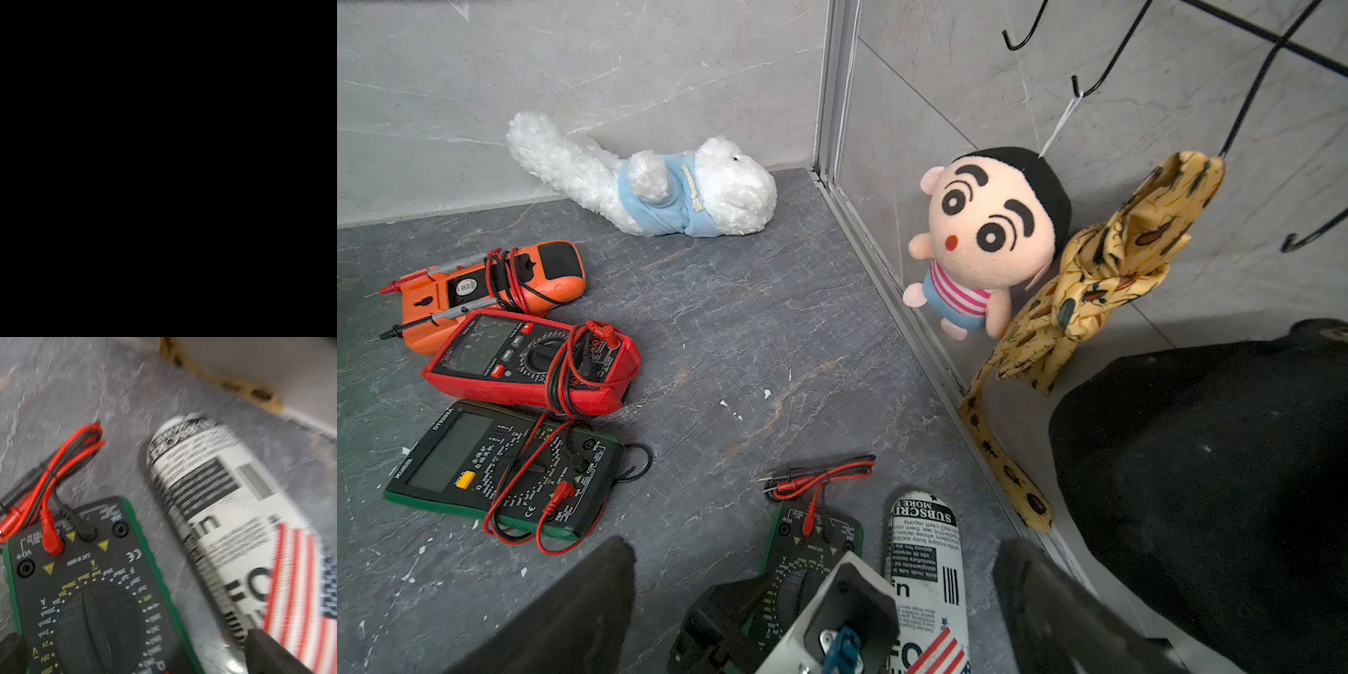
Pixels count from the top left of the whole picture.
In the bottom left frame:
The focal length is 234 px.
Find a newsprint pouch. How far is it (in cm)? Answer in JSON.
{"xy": [228, 518], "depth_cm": 12.2}
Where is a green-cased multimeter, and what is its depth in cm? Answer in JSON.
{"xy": [102, 574], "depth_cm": 12.3}
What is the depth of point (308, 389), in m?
0.228
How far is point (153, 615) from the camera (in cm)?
11.5
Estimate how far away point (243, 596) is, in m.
0.111
